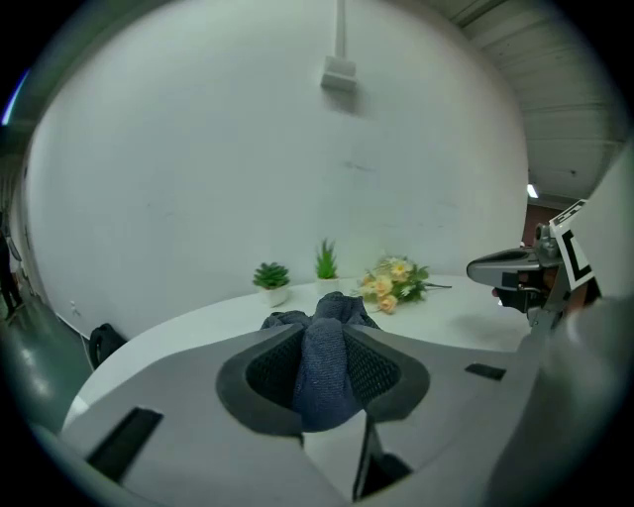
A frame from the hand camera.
Input: what is distance of the point at <219, 262> to the camera
[cm]
Output: 36.1
Input: how far is the point at <270, 228> from the point at <219, 262> in real life
[cm]
Output: 17.3
Input: quick q: the point at <248, 149> under 10 centimeters from the cam? Yes or no?
Output: no
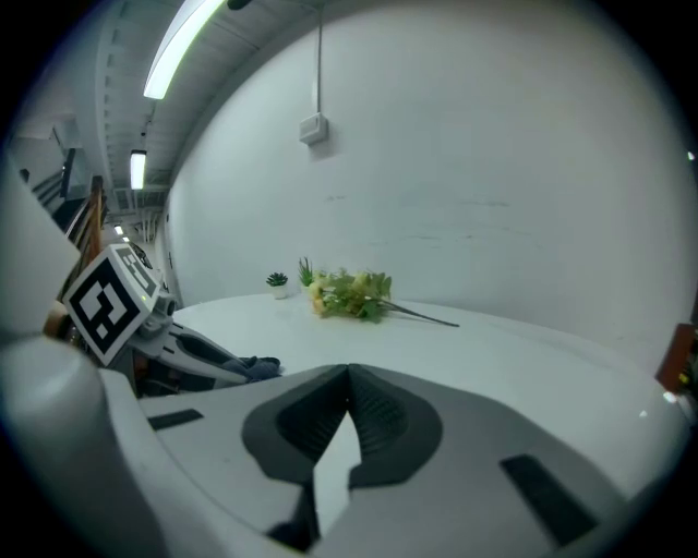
Input: what is distance of the point at <253, 359> to the camera
[cm]
Output: 18.9
Input: how far is the point at <324, 339> from the point at <466, 346> in real life
[cm]
Output: 25.1
Input: quick q: the point at <324, 339> under 10 centimeters from the cam? Yes or no?
Output: no
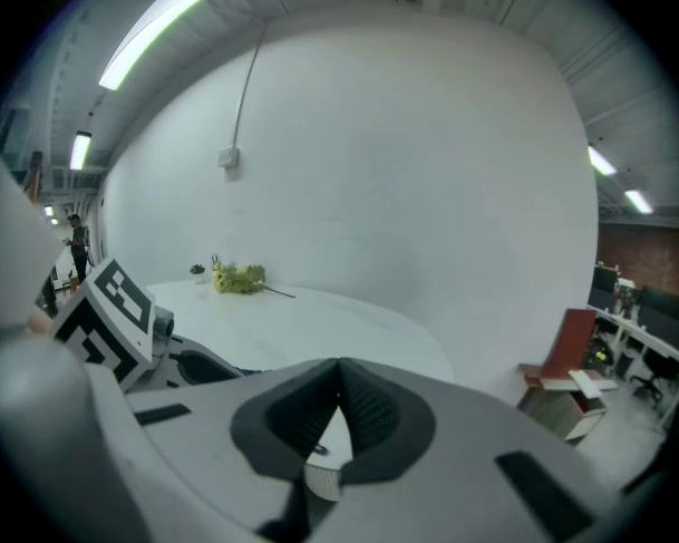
Input: what is distance of the point at <232, 153> to the camera
[cm]
Output: 58.6
Input: how far is the point at <304, 152> from the point at <458, 302> in real life
[cm]
Output: 82.8
Input: quick q: the point at <265, 204> under 160 centimeters from the cam? Yes or no?
Output: yes
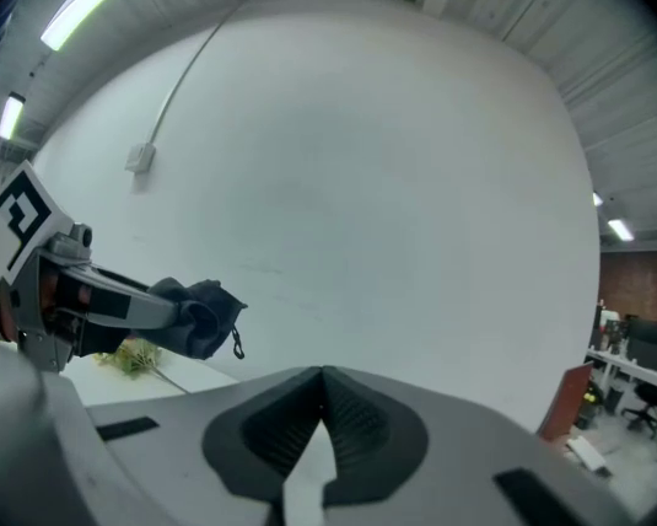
Input: what is distance of the point at <393, 107> to the camera
[cm]
Output: 40.3
Input: how far is the point at <339, 154> from the point at <463, 316> in real life
[cm]
Output: 49.0
Input: quick q: the point at <226, 177> under 27 centimeters from the cam? Yes or no?
Output: no
